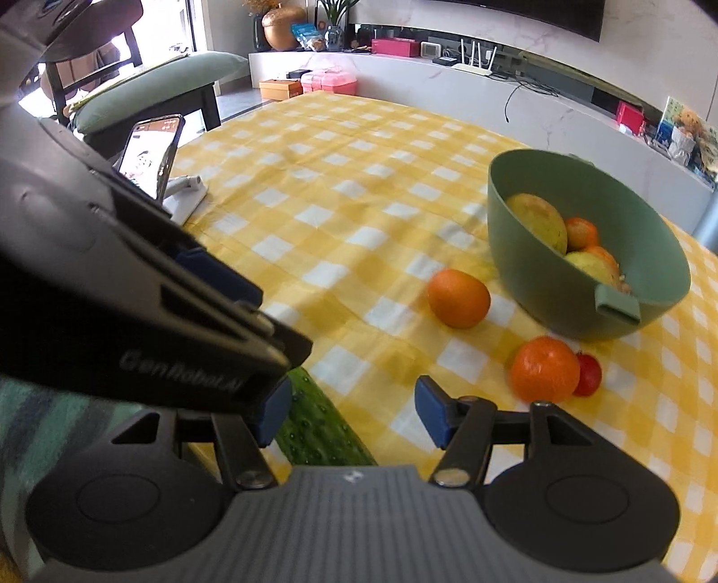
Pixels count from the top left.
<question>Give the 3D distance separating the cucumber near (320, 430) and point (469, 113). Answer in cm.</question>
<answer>About 177.5 centimetres apart.</answer>
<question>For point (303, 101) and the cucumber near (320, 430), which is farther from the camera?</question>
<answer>Farther: point (303, 101)</answer>
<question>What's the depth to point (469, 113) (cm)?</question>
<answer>146.3 centimetres from the camera.</answer>
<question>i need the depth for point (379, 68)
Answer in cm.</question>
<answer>That's 155.7 centimetres.</answer>
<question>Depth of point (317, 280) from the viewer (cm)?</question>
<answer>Looks like 26.1 centimetres.</answer>
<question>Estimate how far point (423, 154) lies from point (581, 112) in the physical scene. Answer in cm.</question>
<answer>It's about 137.7 centimetres.</answer>
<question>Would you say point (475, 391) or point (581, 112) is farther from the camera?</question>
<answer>Point (581, 112) is the farther one.</answer>
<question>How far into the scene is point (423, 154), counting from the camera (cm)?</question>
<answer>Estimated at 41.2 centimetres.</answer>
